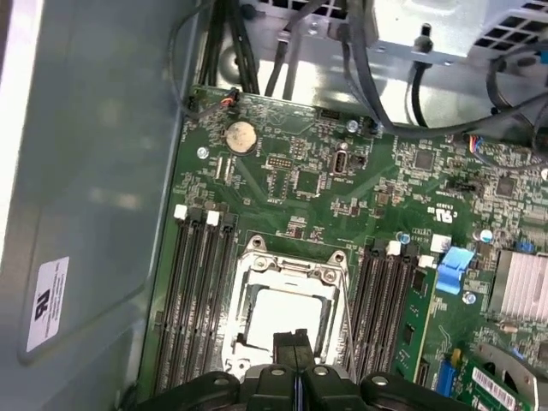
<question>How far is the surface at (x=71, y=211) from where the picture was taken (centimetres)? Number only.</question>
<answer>11.8</answer>
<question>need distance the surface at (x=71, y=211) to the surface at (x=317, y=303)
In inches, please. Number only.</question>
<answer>6.1</answer>
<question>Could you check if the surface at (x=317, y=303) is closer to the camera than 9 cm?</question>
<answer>No</answer>
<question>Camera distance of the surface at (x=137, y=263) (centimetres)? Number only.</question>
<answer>19.7</answer>
